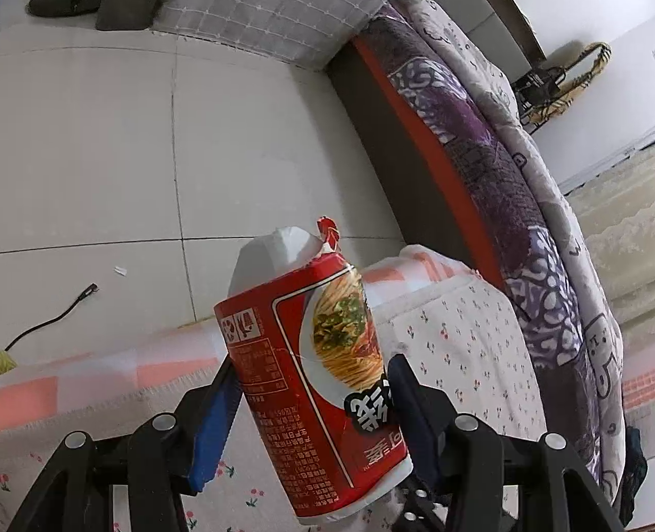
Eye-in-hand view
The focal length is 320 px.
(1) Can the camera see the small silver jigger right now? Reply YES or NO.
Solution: NO.
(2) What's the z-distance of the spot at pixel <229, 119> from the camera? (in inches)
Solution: 27.0
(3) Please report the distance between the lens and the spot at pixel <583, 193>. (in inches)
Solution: 76.1
